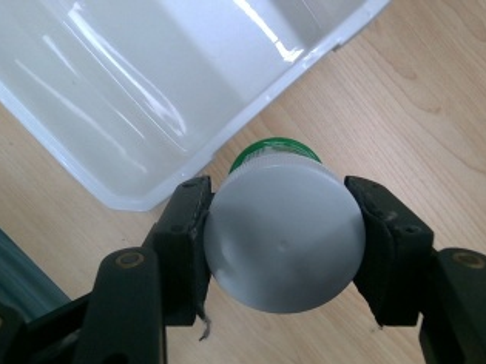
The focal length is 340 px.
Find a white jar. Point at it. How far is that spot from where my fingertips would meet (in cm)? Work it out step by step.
Where the fingertips would meet: pixel (277, 204), depth ≈ 11.2 cm
White jar: pixel (283, 235), depth ≈ 8.3 cm
Forward = object depth - fingertip depth = 8.3 - 11.2 = -2.9 cm
Right of the fingertips ≈ -0.1 cm
Down from the fingertips ≈ 0.6 cm
Straight-line distance = √(forward² + right² + down²) = √((-2.9)² + (-0.1)² + 0.6²) = 3.0 cm
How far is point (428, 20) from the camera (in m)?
0.252
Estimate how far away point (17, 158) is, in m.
0.282
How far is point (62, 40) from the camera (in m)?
0.260
